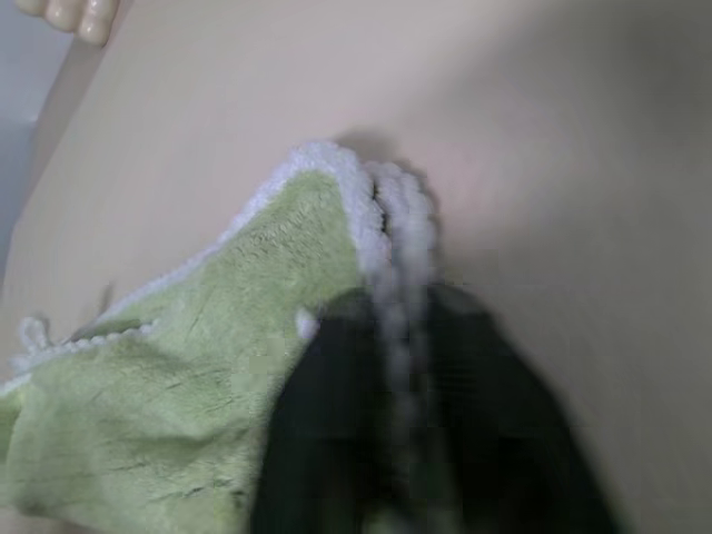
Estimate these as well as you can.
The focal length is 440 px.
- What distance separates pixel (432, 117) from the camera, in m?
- Maybe 0.108 metres.
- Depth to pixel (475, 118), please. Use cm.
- I'd say 10.0 centimetres.
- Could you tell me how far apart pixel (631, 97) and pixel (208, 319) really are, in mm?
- Looks like 118 millimetres.
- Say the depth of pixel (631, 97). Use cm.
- 7.7 centimetres from the camera.
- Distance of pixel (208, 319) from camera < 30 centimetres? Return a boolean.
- True
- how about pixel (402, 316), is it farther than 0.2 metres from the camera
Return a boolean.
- False
